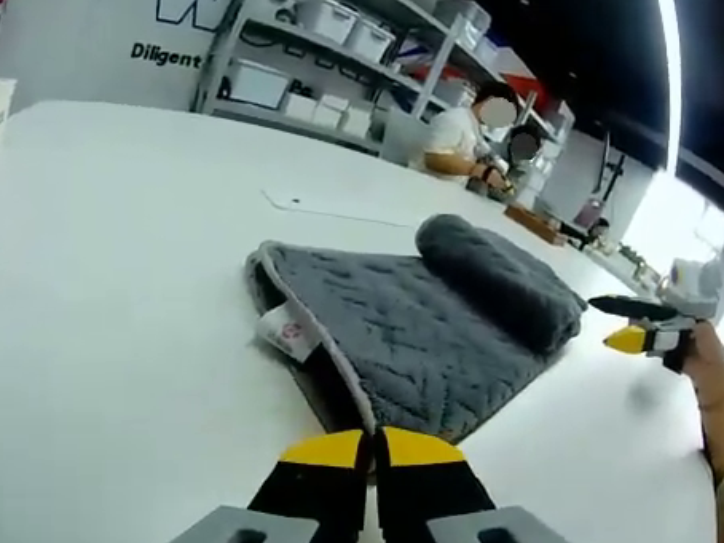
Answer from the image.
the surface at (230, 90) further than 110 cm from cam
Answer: Yes.
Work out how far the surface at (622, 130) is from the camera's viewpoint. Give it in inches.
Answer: Its depth is about 156.6 in.
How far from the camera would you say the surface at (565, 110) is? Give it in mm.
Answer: About 4363 mm.
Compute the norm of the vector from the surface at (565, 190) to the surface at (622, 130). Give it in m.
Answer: Just about 1.587 m.
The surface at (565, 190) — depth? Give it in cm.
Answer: Its depth is about 498.5 cm.
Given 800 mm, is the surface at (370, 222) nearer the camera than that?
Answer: Yes.
